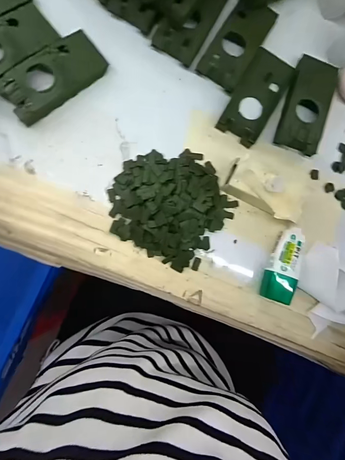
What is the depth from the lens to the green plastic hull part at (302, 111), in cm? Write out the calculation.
Edge pixels: (320, 60), (294, 149)
Actual size across the view ~ 10.0 cm
Size in the image = sqrt((320 - 294)**2 + (149 - 60)**2) = 93 px
Focal length ~ 280 px
Distance = focal length * actual size / size in the image = 280 * 10.0 / 93 = 30.1 cm
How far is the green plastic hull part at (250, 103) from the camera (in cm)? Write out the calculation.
Edge pixels: (277, 57), (232, 134)
Actual size across the view ~ 9.5 cm
Size in the image = sqrt((277 - 232)**2 + (134 - 57)**2) = 89 px
Distance = focal length * actual size / size in the image = 280 * 9.5 / 89 = 29.9 cm
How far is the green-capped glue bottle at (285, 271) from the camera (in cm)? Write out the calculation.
Edge pixels: (294, 227), (274, 301)
Actual size across the view ~ 8.1 cm
Size in the image = sqrt((294 - 274)**2 + (301 - 227)**2) = 77 px
Distance = focal length * actual size / size in the image = 280 * 8.1 / 77 = 29.5 cm
